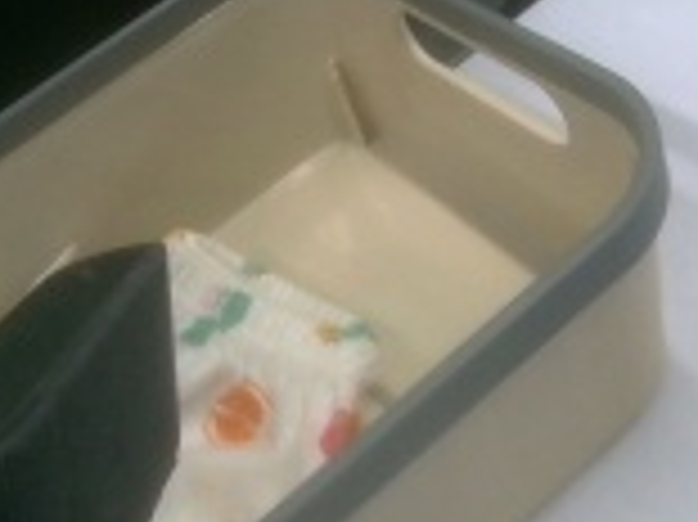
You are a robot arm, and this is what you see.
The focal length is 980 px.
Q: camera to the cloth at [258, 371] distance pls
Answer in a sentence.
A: The distance between the camera and the cloth at [258, 371] comes out to 30.2 cm.
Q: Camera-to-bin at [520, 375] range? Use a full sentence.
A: From the viewpoint of this photo, the bin at [520, 375] is 22.1 cm away.
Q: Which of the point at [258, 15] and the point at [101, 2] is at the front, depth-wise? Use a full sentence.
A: Of the point at [258, 15] and the point at [101, 2], the camera is closer to the point at [258, 15].
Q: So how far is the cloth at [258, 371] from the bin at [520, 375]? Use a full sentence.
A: In the real scene, the cloth at [258, 371] and the bin at [520, 375] are separated by 10.5 cm, point to point.
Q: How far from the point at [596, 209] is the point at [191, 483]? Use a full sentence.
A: The distance of the point at [191, 483] from the point at [596, 209] is about 14.4 cm.
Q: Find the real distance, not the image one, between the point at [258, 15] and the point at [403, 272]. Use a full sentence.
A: From the point at [258, 15] to the point at [403, 272] it is 10.4 cm.
